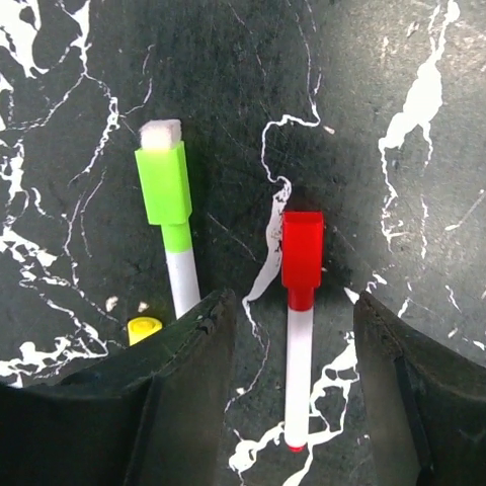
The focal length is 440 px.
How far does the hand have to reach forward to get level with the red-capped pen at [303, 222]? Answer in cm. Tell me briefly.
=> Roughly 1.3 cm.
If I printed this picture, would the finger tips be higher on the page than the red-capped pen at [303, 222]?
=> No.
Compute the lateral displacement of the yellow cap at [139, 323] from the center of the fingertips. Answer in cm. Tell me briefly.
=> Maybe 5.7 cm to the left.
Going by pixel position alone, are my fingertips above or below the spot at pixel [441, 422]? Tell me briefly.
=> The fingertips appear above the spot at pixel [441, 422] in the shot.
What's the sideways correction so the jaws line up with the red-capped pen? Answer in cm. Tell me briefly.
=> Roughly 0.3 cm to the right for the red-capped pen.
